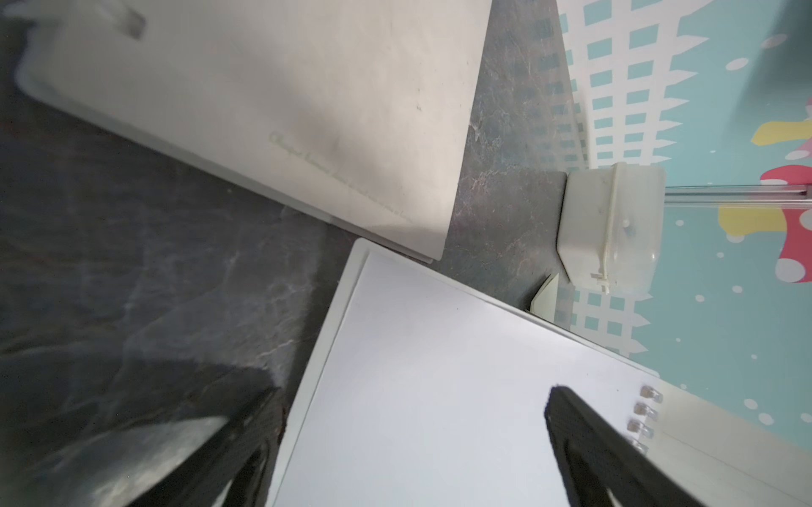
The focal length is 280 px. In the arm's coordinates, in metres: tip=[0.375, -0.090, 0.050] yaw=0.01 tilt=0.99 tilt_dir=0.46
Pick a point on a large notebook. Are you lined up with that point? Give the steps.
Large notebook: at (415, 423)
Spot straight below the gripper: (341, 373)
Gap right in the image: about 0.043 m
Gap up in the image: about -0.042 m
Image right, in the arm's axes = (cos(yaw), sin(yaw)) = (cos(0.01), sin(0.01)) = (1.000, 0.010)
Image up, in the arm's axes = (-sin(yaw), cos(yaw)) = (-0.010, 1.000)
Move = gap right * image right + gap up * image up = 0.043 * (1.000, 0.010) + (-0.042) * (-0.010, 1.000) = (0.043, -0.042) m
New position = tip + move = (0.375, -0.090) + (0.043, -0.042) = (0.418, -0.132) m
Length of the move = sqrt(0.043^2 + (-0.042)^2) = 0.060 m
Lined up (within 0.02 m)? 0.060 >= 0.02, so no
